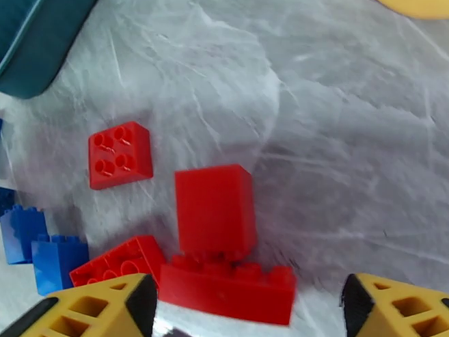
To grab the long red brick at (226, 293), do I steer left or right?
left
